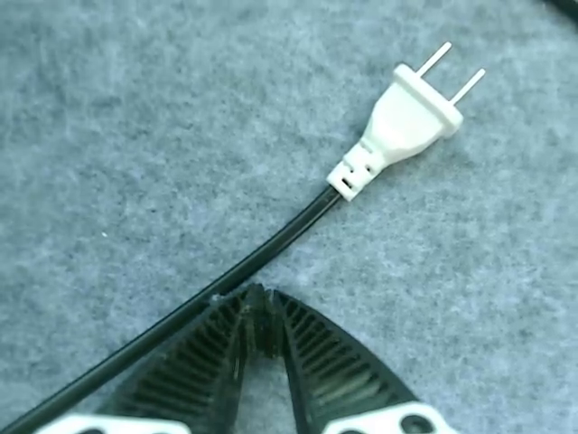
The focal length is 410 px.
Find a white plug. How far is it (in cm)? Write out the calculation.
Position in the image: (412, 115)
Edges: (374, 106), (432, 142)
Span in the image = sqrt((432 - 374)**2 + (142 - 106)**2) = 68 px
Real span ~ 2.0 cm
Depth = focal length * real span / span in the image = 410 * 2.0 / 68 = 12.1 cm
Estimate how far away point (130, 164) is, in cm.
12.8
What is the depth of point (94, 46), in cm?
13.0
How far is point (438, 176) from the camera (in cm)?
13.1
